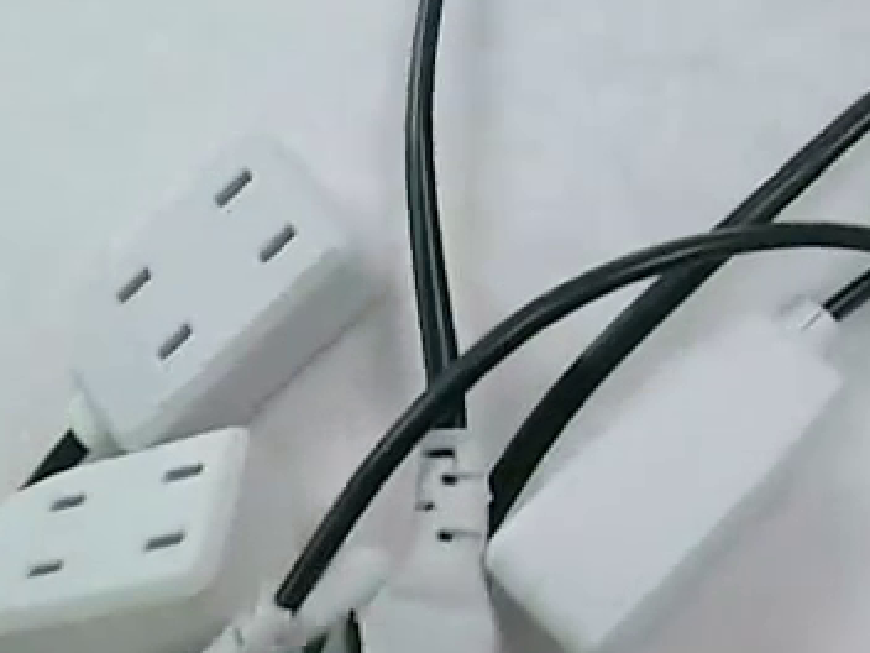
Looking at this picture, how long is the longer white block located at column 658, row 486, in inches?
2.4 in
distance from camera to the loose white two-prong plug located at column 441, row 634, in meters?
0.148 m
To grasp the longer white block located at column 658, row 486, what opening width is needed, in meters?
0.020 m
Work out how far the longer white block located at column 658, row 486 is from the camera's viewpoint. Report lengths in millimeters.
144 mm
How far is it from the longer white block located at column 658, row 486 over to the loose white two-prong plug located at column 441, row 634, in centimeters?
3.5 cm
